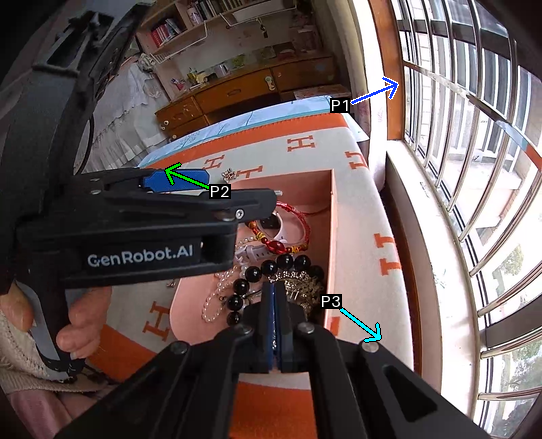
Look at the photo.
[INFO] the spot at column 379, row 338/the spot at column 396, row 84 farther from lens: spot at column 396, row 84
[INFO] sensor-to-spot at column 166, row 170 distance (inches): 5.7
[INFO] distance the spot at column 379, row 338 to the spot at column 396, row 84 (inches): 36.9
